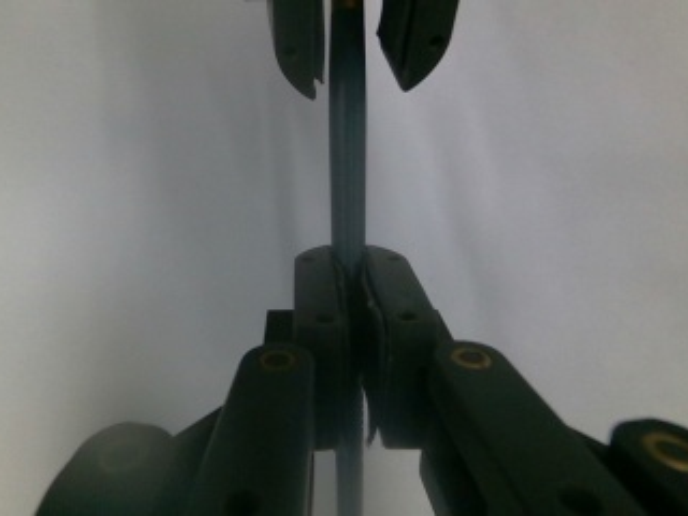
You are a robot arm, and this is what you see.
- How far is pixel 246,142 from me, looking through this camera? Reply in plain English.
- It's 17.4 cm away.
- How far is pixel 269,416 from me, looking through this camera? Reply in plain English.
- It's 5.7 cm away.
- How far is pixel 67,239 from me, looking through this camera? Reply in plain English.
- It's 16.3 cm away.
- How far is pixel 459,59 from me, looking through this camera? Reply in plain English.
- It's 18.4 cm away.
